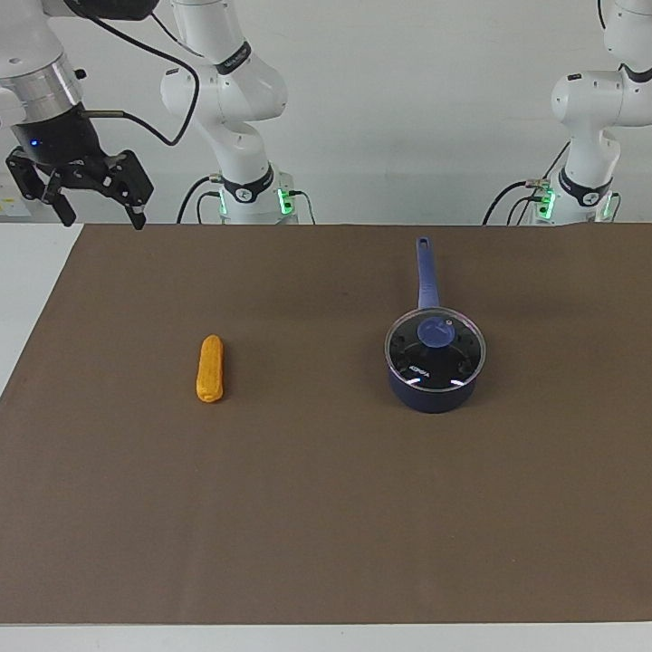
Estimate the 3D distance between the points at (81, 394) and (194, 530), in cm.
34.4
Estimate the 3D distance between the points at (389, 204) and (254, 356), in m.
1.143
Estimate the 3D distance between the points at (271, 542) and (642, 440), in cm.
62.7
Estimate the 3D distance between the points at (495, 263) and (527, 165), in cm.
86.8
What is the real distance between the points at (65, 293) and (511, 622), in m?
1.013
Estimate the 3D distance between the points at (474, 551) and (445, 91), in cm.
134.7
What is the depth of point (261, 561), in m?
0.822
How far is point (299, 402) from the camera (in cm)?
97.9
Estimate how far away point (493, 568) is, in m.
0.822
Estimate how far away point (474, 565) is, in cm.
82.3
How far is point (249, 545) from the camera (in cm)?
83.6
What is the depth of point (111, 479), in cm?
89.0
